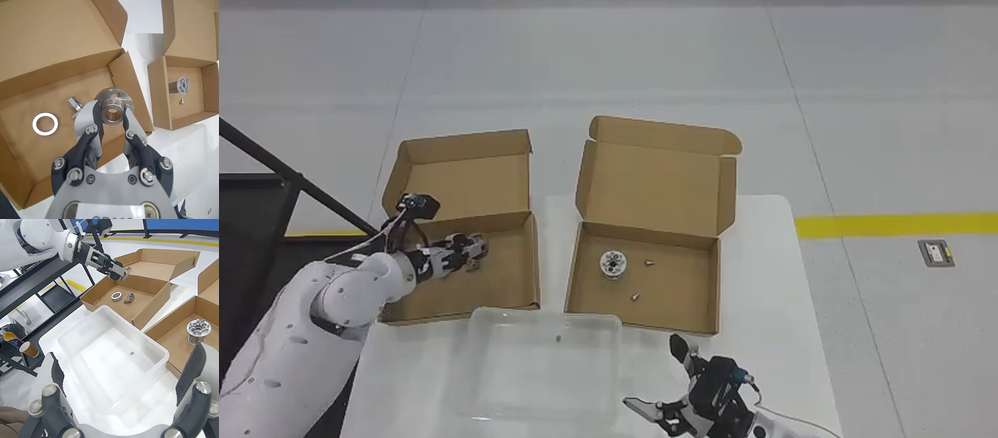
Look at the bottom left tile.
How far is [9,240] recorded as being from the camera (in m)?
0.344

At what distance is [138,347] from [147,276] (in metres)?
0.310

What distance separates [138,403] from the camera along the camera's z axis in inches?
12.67

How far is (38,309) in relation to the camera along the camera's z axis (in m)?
2.151

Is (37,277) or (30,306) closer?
(37,277)

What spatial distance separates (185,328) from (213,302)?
10.7 cm

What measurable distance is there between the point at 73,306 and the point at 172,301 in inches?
34.90

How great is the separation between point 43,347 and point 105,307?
348mm

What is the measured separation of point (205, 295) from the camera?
0.368 m

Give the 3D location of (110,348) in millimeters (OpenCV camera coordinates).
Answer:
(1, 72, 469)

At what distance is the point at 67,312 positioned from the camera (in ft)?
3.882

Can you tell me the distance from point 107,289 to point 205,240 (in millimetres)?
1838

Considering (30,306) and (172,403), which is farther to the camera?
(30,306)

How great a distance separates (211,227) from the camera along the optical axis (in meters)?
1.518

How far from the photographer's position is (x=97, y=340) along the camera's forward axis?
516 millimetres

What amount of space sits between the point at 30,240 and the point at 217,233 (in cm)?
211.7

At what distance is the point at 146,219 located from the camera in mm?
2196

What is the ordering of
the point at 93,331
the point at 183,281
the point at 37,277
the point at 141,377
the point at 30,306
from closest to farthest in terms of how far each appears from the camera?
the point at 141,377
the point at 93,331
the point at 183,281
the point at 37,277
the point at 30,306

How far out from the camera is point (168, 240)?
2026mm

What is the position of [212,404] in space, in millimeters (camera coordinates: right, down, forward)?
(56, 42, 64)

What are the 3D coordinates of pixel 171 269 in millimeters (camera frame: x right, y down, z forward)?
(258, -247, 558)

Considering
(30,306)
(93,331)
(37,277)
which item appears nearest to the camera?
(93,331)
